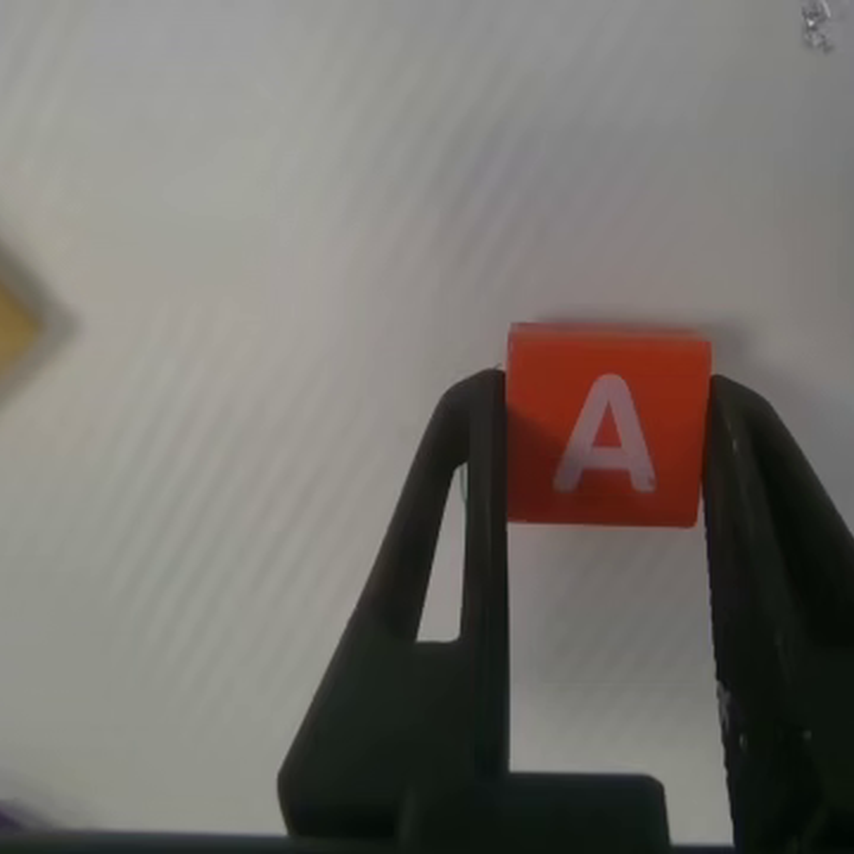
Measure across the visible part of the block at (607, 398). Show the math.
Actual span ~ 3.0 cm
Edges: (602, 525), (610, 326)
Apparent span = sqrt((610 - 602)**2 + (525 - 326)**2) = 199 px
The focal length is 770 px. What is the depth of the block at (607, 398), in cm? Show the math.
Depth = focal length * actual span / apparent span = 770 * 3.0 / 199 = 11.6 cm
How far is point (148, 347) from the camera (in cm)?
12.8
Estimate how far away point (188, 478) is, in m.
0.133
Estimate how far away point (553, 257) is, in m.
0.126
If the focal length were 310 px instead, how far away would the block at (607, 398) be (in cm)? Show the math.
Depth = focal length * actual span / apparent span = 310 * 3.0 / 199 = 4.7 cm
